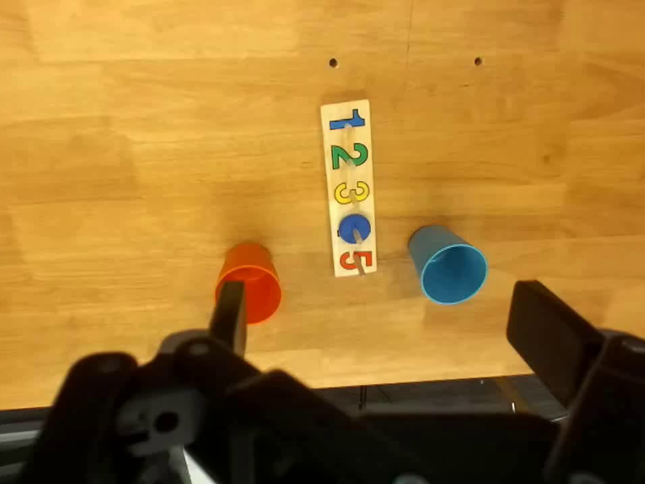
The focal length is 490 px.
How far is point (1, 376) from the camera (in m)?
0.675
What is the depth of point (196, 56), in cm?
52.0
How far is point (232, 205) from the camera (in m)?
0.590
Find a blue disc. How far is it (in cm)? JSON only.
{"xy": [355, 229], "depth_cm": 60.4}
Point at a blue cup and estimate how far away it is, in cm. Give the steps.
Location: (453, 272)
Edge pixels: (409, 243), (478, 290)
Apparent size = √((478 − 409)² + (290 − 243)²) = 83 px
Physical size ≈ 9.8 cm
Distance from the camera = focal length × physical size ÷ apparent size = 490 × 9.8 ÷ 83 = 57.9 cm
